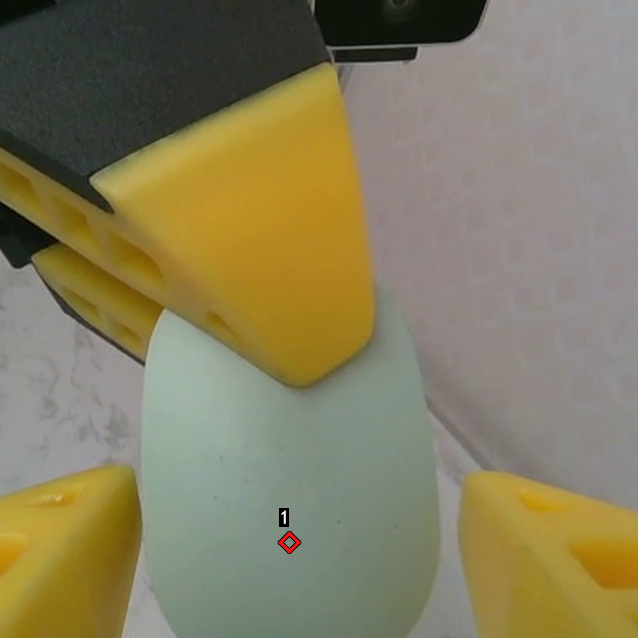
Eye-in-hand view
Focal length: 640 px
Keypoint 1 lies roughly 1.1cm from the fingertips.
